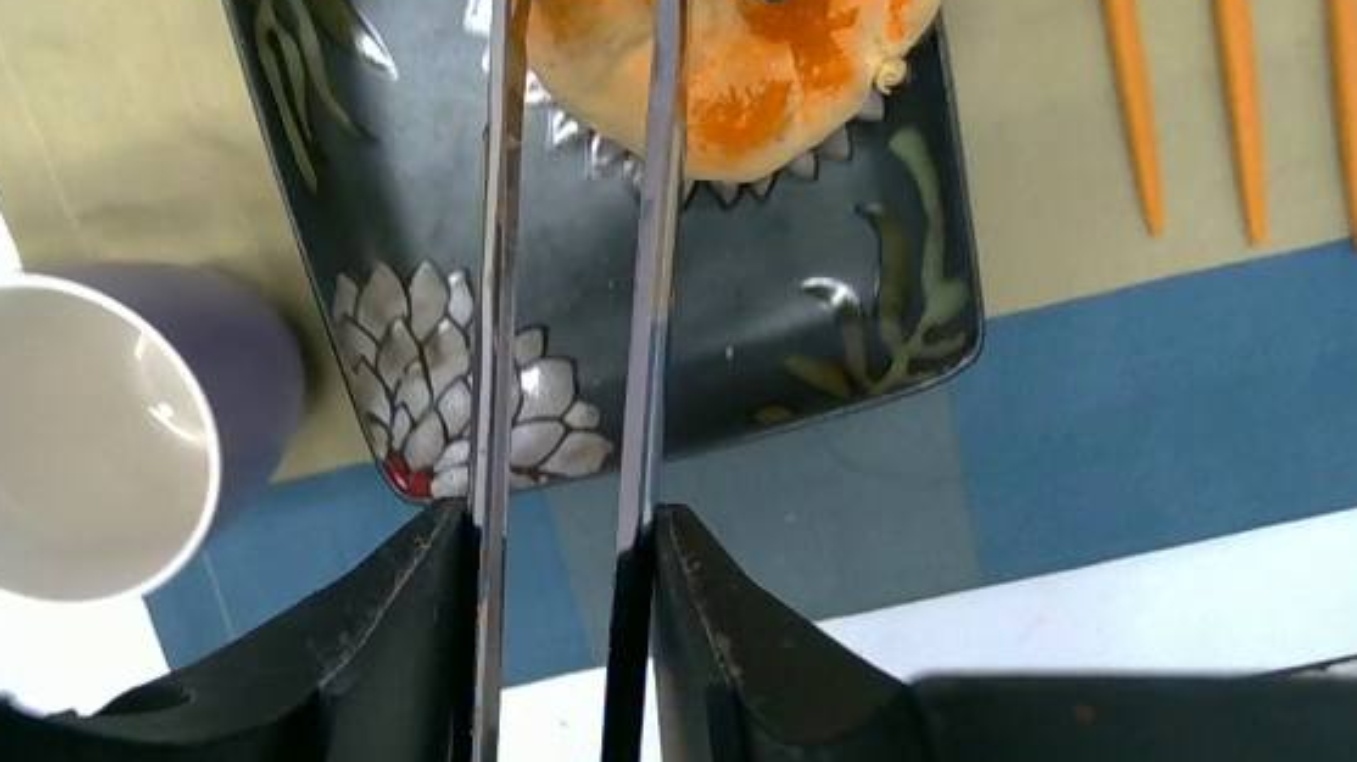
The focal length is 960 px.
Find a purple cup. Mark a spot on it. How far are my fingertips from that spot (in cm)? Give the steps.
Where the fingertips would meet: at (563, 518), depth ≈ 14.9 cm
Purple cup: at (81, 417), depth ≈ 27.9 cm
Forward = object depth − fingertip depth = 27.9 − 14.9 = 13.0 cm
Right of the fingertips ≈ -14.7 cm
Down from the fingertips ≈ -1.5 cm
Straight-line distance = √(forward² + right² + down²) = √(13.0² + (-14.7)² + (-1.5)²) = 19.7 cm
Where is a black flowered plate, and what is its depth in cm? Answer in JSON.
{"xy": [829, 273], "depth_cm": 29.2}
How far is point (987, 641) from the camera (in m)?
0.338
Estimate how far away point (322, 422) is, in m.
0.317
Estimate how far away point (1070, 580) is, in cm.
33.2
